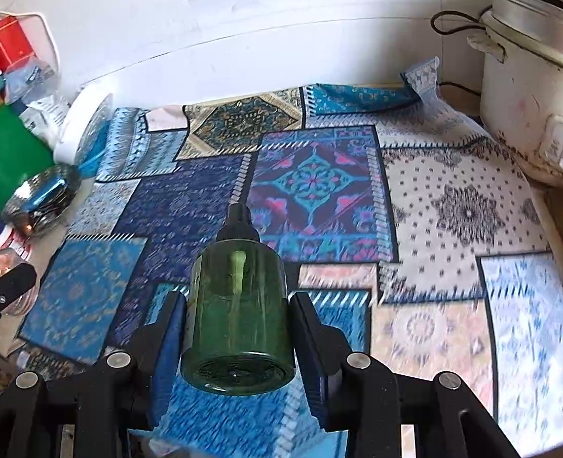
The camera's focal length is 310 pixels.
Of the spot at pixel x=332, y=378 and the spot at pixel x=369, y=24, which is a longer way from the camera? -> the spot at pixel x=369, y=24
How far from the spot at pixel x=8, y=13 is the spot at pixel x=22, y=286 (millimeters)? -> roughly 711 mm
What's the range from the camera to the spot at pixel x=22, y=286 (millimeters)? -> roughly 149 mm
